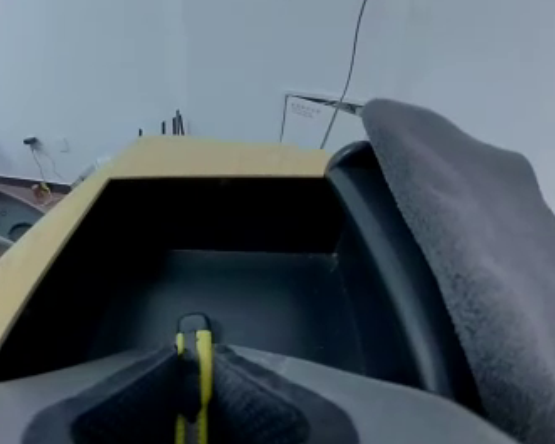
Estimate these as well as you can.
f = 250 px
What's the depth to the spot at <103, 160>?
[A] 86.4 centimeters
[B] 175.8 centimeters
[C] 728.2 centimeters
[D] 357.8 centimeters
A
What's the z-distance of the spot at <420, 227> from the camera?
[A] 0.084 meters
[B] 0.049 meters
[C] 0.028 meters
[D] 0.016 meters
A
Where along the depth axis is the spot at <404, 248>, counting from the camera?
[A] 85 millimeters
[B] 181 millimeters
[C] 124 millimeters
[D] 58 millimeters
A
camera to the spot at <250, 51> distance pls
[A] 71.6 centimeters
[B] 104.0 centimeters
A
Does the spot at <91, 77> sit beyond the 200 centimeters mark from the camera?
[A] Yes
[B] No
B
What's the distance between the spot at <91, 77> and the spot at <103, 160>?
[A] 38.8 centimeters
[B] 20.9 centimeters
A
